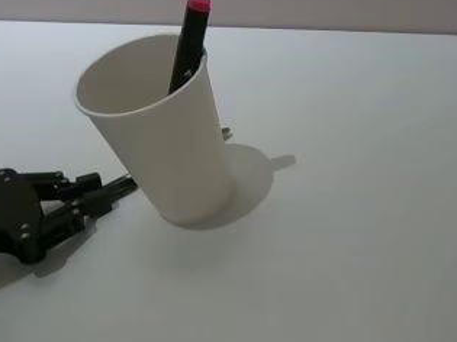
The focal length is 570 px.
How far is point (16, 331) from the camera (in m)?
0.403
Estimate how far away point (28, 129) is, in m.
0.567
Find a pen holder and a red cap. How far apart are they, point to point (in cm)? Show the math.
Pen holder: at (164, 136), depth ≈ 35.2 cm
Red cap: at (200, 2), depth ≈ 33.9 cm
Gap in the image plane ≈ 8.1 cm
Depth gap = 35.2 - 33.9 = 1.3 cm
Total distance = √(gap in the image plane² + depth gap²) = √(8.1² + 1.3²) = 8.2 cm
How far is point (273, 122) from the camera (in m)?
0.499
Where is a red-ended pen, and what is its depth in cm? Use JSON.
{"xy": [187, 57], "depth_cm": 35.8}
